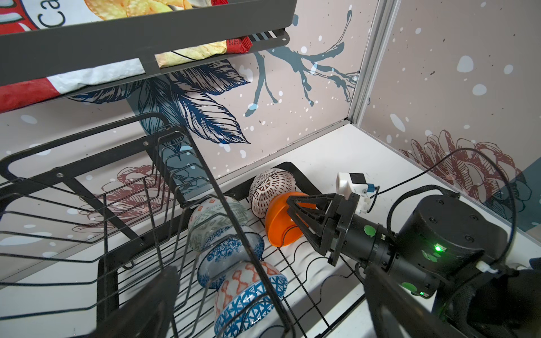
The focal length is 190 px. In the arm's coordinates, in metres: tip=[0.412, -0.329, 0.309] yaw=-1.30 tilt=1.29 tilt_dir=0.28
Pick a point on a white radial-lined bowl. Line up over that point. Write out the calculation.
White radial-lined bowl: pixel (272, 187)
Going straight down, the gripper lands at: (270, 301)
Offset right in the picture: about 0.004 m
Offset up in the picture: about 0.219 m
Picture right, in the arm's axes = (cos(yaw), sin(yaw)) = (cos(-1.30), sin(-1.30)) = (0.267, -0.964)
Picture up, in the arm's axes = (-sin(yaw), cos(yaw)) = (0.964, 0.267)
Move = offset right * picture right + offset up * picture up = 0.004 * (0.267, -0.964) + 0.219 * (0.964, 0.267) = (0.212, 0.055) m
Goal = tip + move = (0.412, -0.329) + (0.212, 0.055) = (0.624, -0.274) m
Length of the move = sqrt(0.212^2 + 0.055^2) = 0.219 m
Lined up to begin with (within 0.02 m)? 0.219 >= 0.02, so no
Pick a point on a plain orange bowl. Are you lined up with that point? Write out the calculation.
Plain orange bowl: pixel (277, 222)
Going straight down, the gripper lands at: (270, 301)
Offset right in the picture: about 0.013 m
Offset up in the picture: about 0.159 m
Picture right, in the arm's axes = (cos(yaw), sin(yaw)) = (cos(-1.30), sin(-1.30)) = (0.267, -0.964)
Picture up, in the arm's axes = (-sin(yaw), cos(yaw)) = (0.964, 0.267)
Move = offset right * picture right + offset up * picture up = 0.013 * (0.267, -0.964) + 0.159 * (0.964, 0.267) = (0.157, 0.030) m
Goal = tip + move = (0.412, -0.329) + (0.157, 0.030) = (0.569, -0.299) m
Length of the move = sqrt(0.157^2 + 0.030^2) = 0.160 m
Lined up (within 0.02 m)? 0.160 >= 0.02, so no
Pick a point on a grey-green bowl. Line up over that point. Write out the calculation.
Grey-green bowl: pixel (218, 222)
Going straight down, the gripper lands at: (270, 301)
Offset right in the picture: about -0.091 m
Offset up in the picture: about 0.146 m
Picture right, in the arm's axes = (cos(yaw), sin(yaw)) = (cos(-1.30), sin(-1.30)) = (0.267, -0.964)
Picture up, in the arm's axes = (-sin(yaw), cos(yaw)) = (0.964, 0.267)
Move = offset right * picture right + offset up * picture up = -0.091 * (0.267, -0.964) + 0.146 * (0.964, 0.267) = (0.116, 0.127) m
Goal = tip + move = (0.412, -0.329) + (0.116, 0.127) = (0.528, -0.202) m
Length of the move = sqrt(0.116^2 + 0.127^2) = 0.172 m
Lined up to begin with (within 0.02 m)? 0.172 >= 0.02, so no
